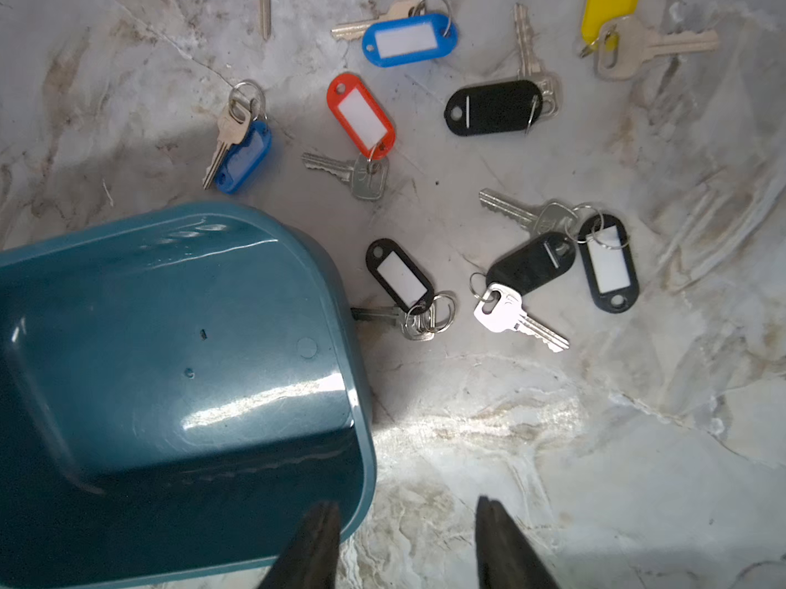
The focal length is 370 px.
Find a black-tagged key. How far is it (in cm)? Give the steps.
Pixel: (503, 106)
Edge pixels: (444, 112), (542, 103)
Span in the image = sqrt((542 - 444)^2 + (112 - 103)^2) = 98 px
True span: about 4.9 cm
Distance = focal length * true span / span in the image = 370 * 4.9 / 98 = 18.5 cm
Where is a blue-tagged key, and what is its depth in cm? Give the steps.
Pixel: (248, 152)
Edge pixels: (218, 188), (268, 127)
Span in the image = sqrt((268 - 218)^2 + (188 - 127)^2) = 79 px
True span: about 4.7 cm
Distance = focal length * true span / span in the image = 370 * 4.7 / 79 = 22.0 cm
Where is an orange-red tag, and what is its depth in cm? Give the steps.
Pixel: (355, 108)
Edge pixels: (334, 79), (387, 152)
Span in the image = sqrt((387 - 334)^2 + (152 - 79)^2) = 90 px
True span: about 4.9 cm
Distance = focal length * true span / span in the image = 370 * 4.9 / 90 = 20.1 cm
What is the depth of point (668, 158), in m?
0.180
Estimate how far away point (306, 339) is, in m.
0.229
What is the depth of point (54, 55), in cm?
24.5
